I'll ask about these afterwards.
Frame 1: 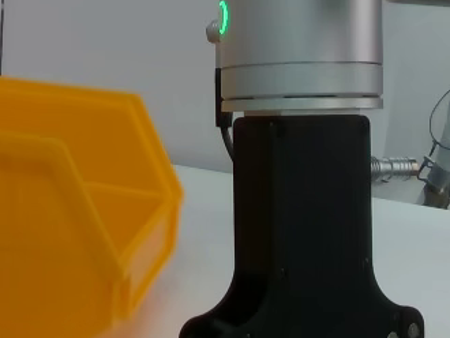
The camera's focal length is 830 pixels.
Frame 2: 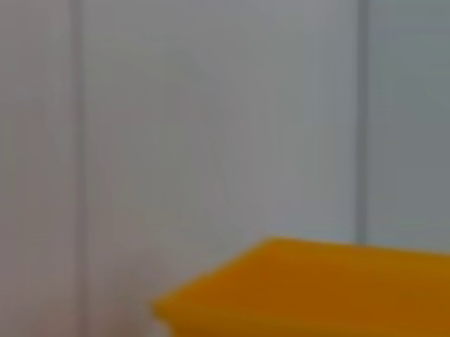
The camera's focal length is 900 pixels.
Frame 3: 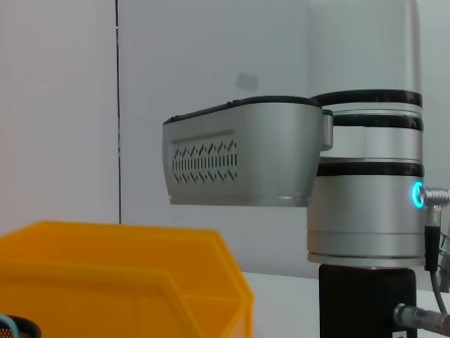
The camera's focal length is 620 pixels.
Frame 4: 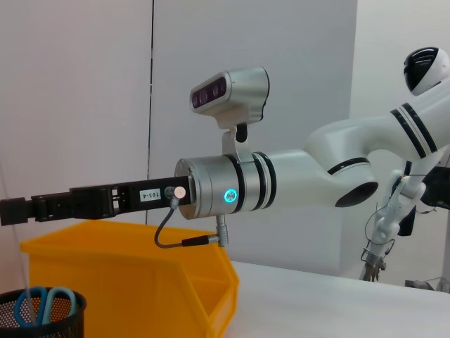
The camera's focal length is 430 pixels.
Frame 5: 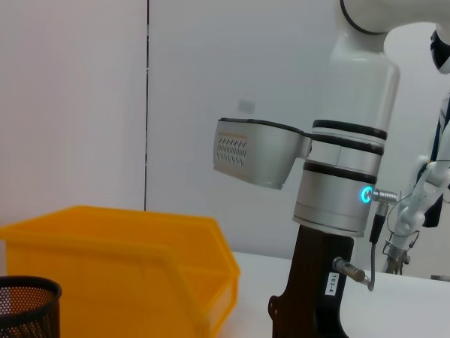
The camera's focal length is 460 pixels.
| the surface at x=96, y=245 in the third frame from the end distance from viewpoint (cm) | 58.5 |
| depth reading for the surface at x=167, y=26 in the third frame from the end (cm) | 87.8 |
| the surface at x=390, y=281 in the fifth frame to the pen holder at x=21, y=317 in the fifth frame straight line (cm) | 54.6 |
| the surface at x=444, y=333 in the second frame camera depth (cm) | 54.6 |
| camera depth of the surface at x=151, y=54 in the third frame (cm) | 88.9 |
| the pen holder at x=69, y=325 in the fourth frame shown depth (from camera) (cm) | 32.4 |
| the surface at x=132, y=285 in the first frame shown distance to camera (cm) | 42.2 |
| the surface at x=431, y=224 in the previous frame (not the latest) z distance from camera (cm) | 226.8 |
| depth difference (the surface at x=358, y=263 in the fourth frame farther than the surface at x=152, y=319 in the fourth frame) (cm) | 187.4 |
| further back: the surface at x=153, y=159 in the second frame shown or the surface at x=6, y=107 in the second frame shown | surface at x=153, y=159 in the second frame shown |
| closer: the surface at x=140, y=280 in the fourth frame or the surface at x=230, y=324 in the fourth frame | surface at x=140, y=280 in the fourth frame |
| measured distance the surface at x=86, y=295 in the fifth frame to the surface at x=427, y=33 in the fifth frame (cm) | 204.6 |
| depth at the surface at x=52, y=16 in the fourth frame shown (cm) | 60.8 |
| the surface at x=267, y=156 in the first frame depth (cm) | 24.7 |
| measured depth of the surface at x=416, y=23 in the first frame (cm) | 226.9 |
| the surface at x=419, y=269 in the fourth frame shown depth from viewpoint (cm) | 229.7 |
